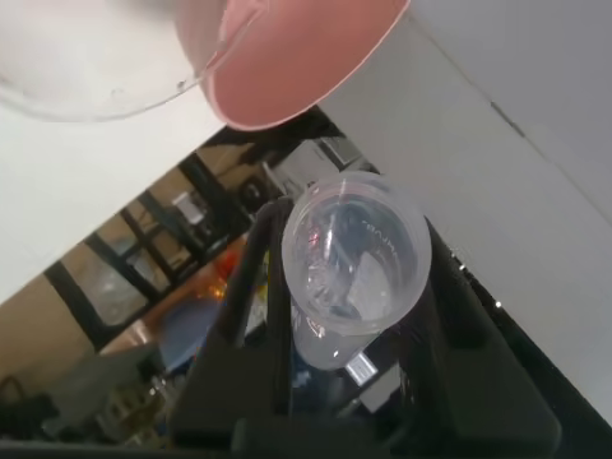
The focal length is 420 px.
Relative to the camera, the spot at x=73, y=383 sits at a depth of 86.3 inches.
A straight line from the spot at x=370, y=120 to the spot at x=534, y=43 would be 8.4 inches long.
In terms of distance to the camera, between the spot at x=606, y=87 and the spot at x=50, y=383 the larger belongs to the spot at x=50, y=383.
The z-distance from the camera to the spot at x=19, y=358 is 70.8 inches.
The distance from the camera to the spot at x=593, y=320 is 16.6 inches.
